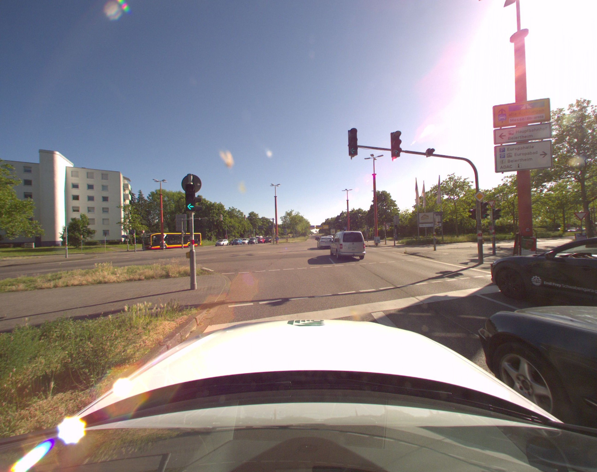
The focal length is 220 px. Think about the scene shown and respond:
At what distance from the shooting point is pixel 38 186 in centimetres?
4970

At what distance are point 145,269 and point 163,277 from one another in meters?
0.89

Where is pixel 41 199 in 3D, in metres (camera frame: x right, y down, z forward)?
(-58.46, -7.68, 49.92)

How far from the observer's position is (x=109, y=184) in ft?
184

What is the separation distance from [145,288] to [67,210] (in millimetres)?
67172

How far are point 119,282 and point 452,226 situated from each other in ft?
282

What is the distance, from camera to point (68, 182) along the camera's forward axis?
5223 centimetres

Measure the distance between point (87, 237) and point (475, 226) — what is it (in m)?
110

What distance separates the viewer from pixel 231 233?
75969 millimetres

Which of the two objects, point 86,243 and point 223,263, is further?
point 86,243

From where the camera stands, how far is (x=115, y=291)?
6.95 m

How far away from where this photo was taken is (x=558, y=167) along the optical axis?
22413mm

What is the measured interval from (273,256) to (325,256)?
420 cm

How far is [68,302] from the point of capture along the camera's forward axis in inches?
227

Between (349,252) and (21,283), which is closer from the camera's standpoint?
(21,283)

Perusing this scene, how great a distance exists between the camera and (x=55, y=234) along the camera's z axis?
4802cm

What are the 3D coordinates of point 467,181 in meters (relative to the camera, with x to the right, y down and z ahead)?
(25.60, -8.12, 34.71)

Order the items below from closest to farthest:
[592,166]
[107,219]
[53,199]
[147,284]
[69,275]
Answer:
[147,284], [69,275], [592,166], [53,199], [107,219]

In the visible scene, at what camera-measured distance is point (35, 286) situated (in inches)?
312

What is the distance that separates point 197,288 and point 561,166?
3414 cm

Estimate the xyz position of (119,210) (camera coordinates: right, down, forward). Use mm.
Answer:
(-46665, -5960, 56884)

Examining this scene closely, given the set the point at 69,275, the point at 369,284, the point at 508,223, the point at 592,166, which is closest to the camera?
the point at 369,284

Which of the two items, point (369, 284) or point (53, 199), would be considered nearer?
point (369, 284)
